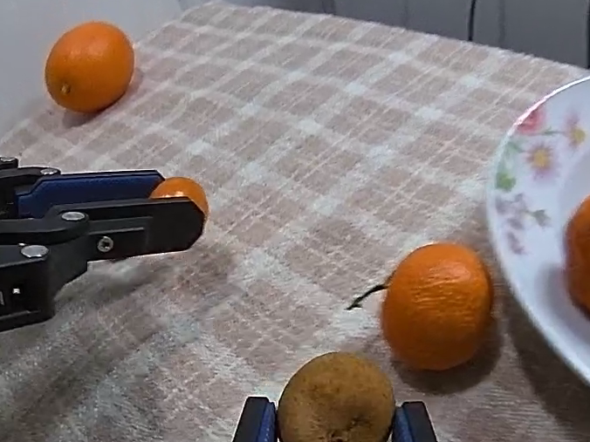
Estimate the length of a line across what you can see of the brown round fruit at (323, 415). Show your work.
Physical size ≈ 2.5 cm
Edge pixels: (277, 415), (392, 415)
Size in the image = 392 − 277 = 115 px
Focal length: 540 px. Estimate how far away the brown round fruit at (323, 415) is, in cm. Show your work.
Distance from the camera = focal length × physical size / size in the image = 540 × 2.5 / 115 = 11.7 cm
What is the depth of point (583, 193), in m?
0.178
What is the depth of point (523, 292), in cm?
13.5
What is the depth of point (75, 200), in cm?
17.7
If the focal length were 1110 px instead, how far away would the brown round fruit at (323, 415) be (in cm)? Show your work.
Distance from the camera = focal length × physical size / size in the image = 1110 × 2.5 / 115 = 24.1 cm
